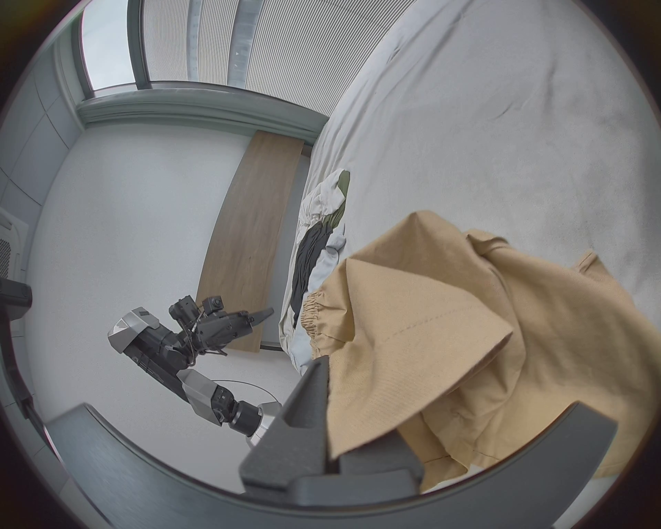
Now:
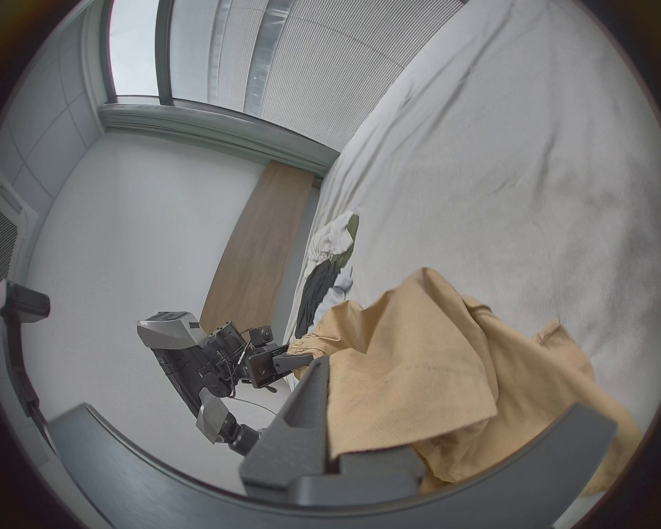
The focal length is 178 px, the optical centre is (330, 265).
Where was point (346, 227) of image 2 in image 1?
[337, 184]
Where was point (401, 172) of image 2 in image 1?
[392, 117]
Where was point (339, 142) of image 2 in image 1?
[328, 107]
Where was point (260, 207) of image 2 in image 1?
[248, 179]
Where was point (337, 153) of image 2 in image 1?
[326, 117]
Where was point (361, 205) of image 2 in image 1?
[352, 159]
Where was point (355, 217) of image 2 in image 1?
[345, 173]
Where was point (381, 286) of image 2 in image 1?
[371, 239]
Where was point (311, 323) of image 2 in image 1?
[305, 290]
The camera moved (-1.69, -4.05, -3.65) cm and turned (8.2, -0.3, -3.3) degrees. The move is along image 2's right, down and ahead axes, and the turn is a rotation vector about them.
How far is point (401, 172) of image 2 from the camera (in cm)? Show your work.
In image 1: (392, 117)
Lens distortion: too large to triangulate
Depth ≈ 38.6 cm
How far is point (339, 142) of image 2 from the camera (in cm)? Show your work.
In image 1: (328, 107)
Lens distortion: too large to triangulate
Depth ≈ 118.5 cm
